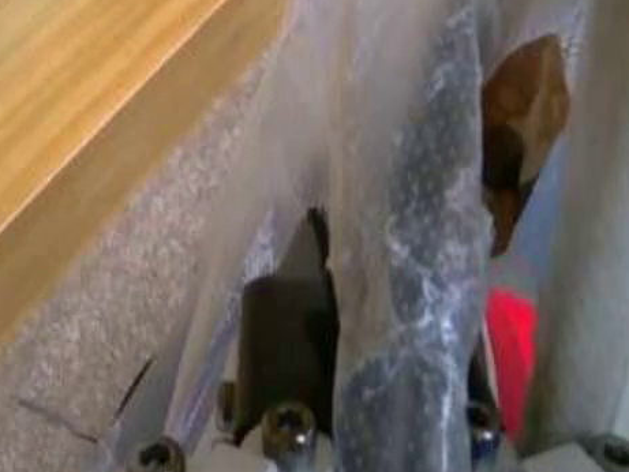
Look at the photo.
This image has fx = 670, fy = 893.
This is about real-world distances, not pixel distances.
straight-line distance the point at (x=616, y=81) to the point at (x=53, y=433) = 349mm
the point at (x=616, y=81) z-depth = 95mm
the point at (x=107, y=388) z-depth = 386mm
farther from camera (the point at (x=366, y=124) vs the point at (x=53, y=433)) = the point at (x=53, y=433)
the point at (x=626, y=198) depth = 96mm
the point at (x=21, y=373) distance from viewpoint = 374mm
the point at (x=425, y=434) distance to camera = 102mm
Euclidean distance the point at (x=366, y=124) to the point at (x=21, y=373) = 324mm
